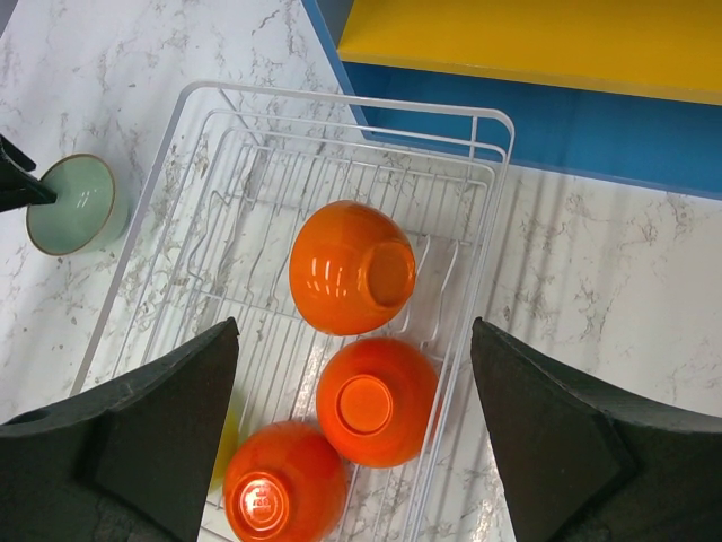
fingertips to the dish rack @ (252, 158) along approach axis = 35.5cm
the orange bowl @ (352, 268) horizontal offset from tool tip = left: 0.2cm
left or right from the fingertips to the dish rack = left
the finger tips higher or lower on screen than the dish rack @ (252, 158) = lower
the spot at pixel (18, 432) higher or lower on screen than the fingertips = lower
